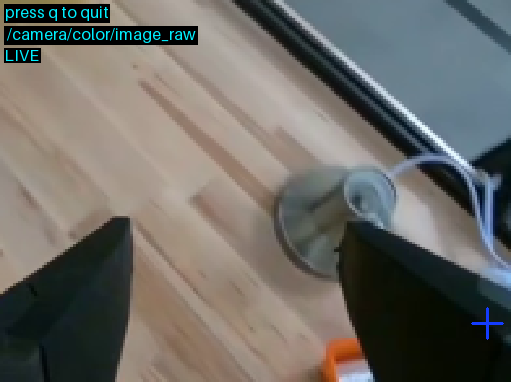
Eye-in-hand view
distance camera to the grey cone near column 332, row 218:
15.3 inches
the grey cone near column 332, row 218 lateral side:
right
